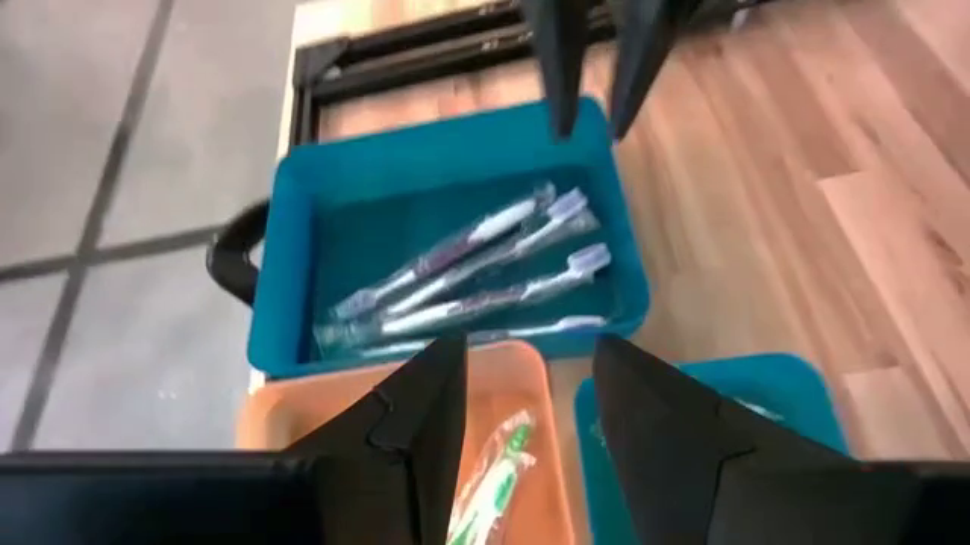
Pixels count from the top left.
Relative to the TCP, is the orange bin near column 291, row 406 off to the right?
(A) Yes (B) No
B
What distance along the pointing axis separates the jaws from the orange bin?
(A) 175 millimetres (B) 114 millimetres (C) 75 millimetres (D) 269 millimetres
A
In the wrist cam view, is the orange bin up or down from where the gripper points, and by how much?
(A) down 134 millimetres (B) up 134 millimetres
A
